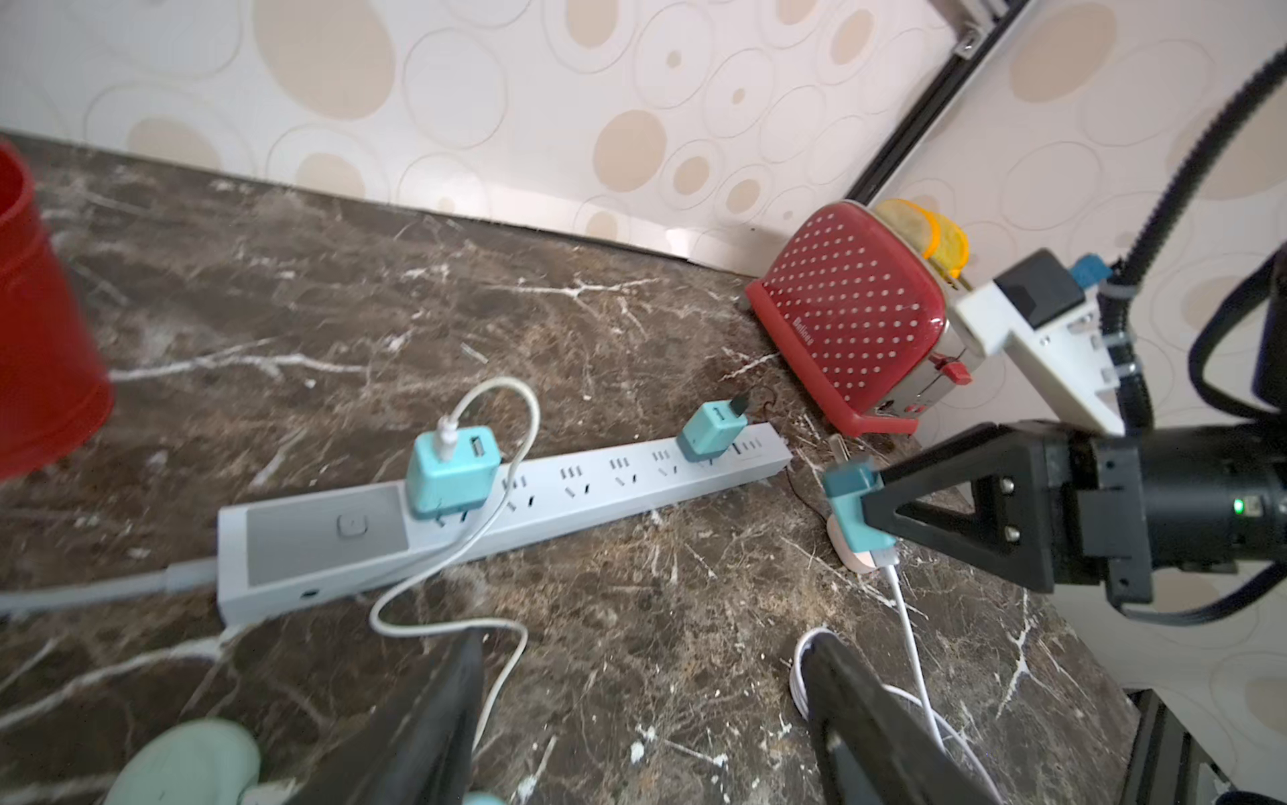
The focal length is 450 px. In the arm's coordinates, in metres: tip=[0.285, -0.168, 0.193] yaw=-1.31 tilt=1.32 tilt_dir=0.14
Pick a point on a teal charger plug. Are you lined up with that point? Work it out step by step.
Teal charger plug: pixel (853, 517)
Spot straight below the gripper: (466, 802)
Gap right in the picture ≈ 0.160 m
Gap up in the picture ≈ 0.110 m
Picture right, in the arm's axes = (cos(yaw), sin(yaw)) = (cos(-1.31), sin(-1.31)) = (0.258, -0.966)
Picture up, in the arm's axes = (-sin(yaw), cos(yaw)) = (0.966, 0.258)
Move = gap right × picture right + gap up × picture up = 0.160 × (0.258, -0.966) + 0.110 × (0.966, 0.258) = (0.148, -0.126) m
Target = tip + move = (0.285, -0.168) + (0.148, -0.126) = (0.433, -0.294) m
Distance to move = √(0.148² + (-0.126)²) = 0.194 m
Lined up (within 0.02 m)? 0.194 ≥ 0.02, so no
